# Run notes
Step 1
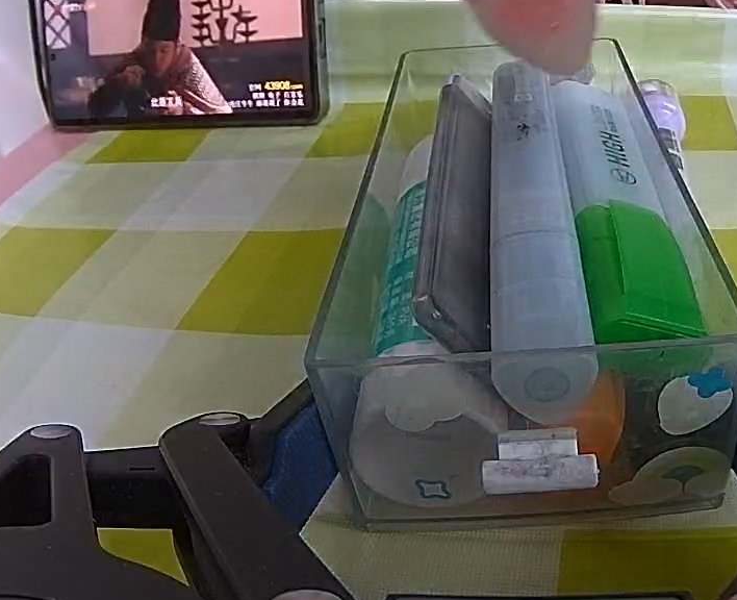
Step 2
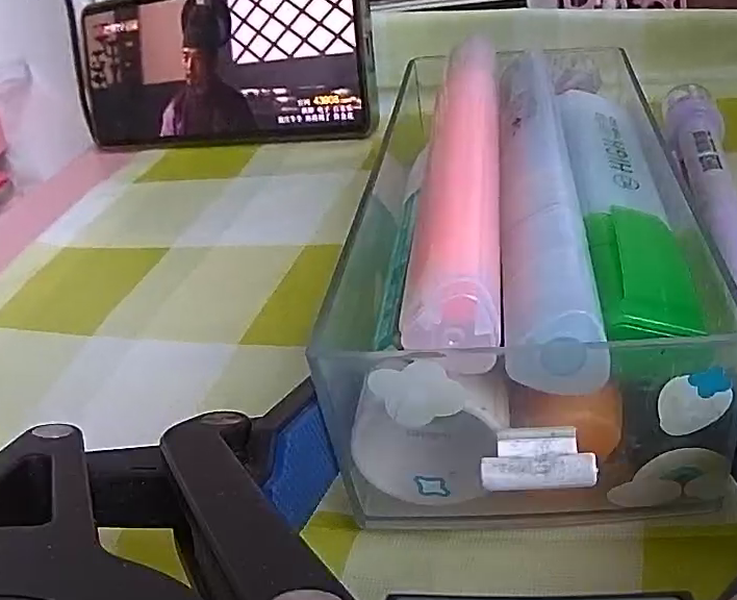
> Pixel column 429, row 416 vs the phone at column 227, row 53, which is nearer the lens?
Looking at pixel column 429, row 416 and the phone at column 227, row 53, what sits nearer the lens is pixel column 429, row 416.
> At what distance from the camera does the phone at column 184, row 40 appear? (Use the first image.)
The depth at the phone at column 184, row 40 is 13.1 in.
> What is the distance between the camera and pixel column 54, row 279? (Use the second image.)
As far as I can tell, pixel column 54, row 279 is 11.0 in from the camera.
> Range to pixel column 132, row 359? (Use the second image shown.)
In camera coordinates, pixel column 132, row 359 has a depth of 8.8 in.
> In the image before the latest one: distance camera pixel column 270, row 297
The distance between the lens and pixel column 270, row 297 is 8.9 in.
